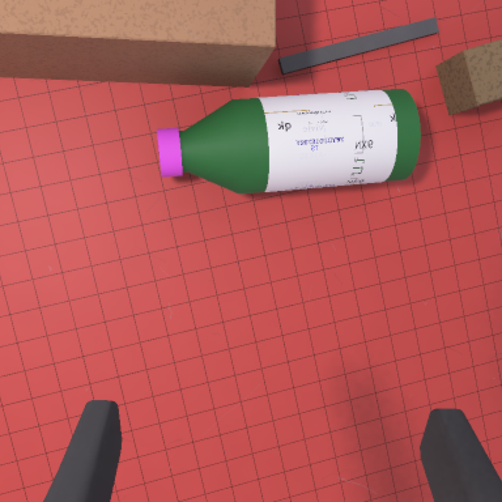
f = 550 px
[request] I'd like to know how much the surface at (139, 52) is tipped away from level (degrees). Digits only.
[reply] 90
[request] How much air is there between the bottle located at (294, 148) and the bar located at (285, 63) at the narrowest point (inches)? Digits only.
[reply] 1.0
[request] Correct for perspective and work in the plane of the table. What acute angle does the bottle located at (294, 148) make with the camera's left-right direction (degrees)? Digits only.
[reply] 5
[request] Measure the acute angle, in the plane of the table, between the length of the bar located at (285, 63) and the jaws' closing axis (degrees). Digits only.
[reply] 18
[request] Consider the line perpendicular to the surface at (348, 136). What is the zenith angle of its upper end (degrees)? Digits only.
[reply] 4
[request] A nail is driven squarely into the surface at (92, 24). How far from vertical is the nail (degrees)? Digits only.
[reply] 0
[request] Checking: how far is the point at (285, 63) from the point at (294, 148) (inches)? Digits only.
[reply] 3.3
